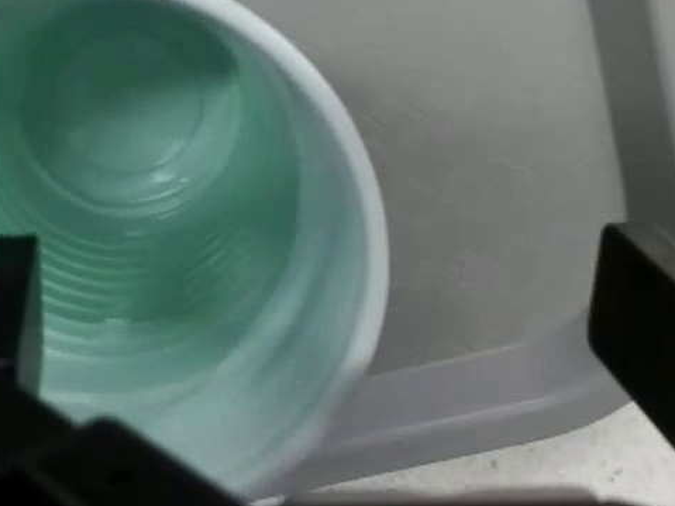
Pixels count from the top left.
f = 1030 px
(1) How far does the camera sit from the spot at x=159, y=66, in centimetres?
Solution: 24.6 centimetres
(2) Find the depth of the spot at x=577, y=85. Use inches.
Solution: 10.7 inches
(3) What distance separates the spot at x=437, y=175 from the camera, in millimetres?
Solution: 277 millimetres
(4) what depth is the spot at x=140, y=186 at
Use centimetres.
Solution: 25.2 centimetres
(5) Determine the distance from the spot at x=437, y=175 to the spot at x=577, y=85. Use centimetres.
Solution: 4.0 centimetres
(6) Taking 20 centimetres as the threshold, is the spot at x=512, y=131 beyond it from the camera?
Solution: yes
